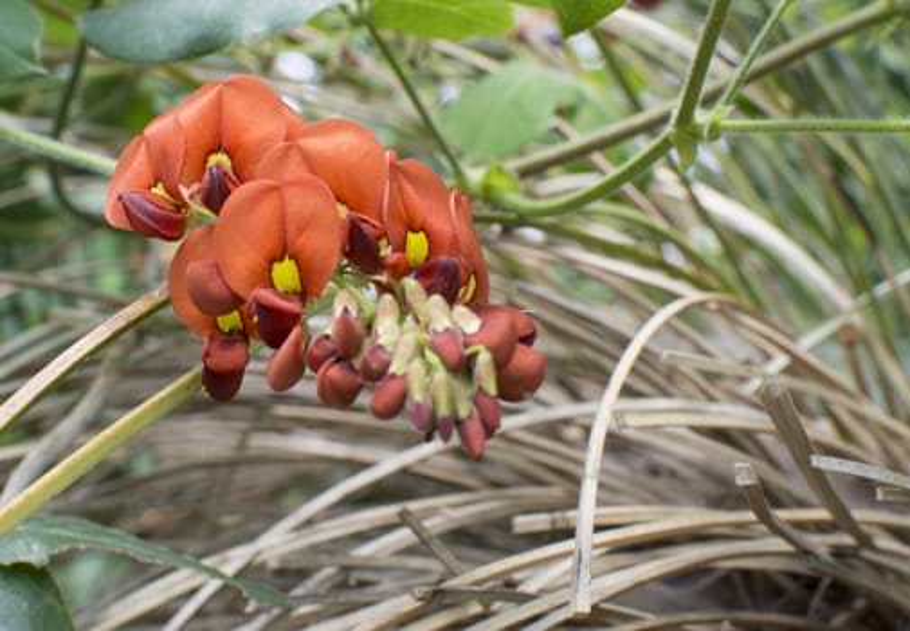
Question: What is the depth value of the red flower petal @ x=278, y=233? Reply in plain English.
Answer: Its depth is about 22.8 centimeters.

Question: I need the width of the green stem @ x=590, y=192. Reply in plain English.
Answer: That'd be about 0.2 centimeters.

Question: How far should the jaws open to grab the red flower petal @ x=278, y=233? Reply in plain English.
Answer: Around 1.6 centimeters across.

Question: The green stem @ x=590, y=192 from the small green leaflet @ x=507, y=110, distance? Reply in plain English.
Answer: Looks like 9.6 centimeters.

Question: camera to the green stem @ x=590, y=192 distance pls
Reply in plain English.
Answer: Maybe 27.5 centimeters.

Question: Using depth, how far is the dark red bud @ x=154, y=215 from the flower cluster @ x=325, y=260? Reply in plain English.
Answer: Approximately 2.5 centimeters.

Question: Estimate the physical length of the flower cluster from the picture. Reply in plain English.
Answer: 6.1 centimeters.

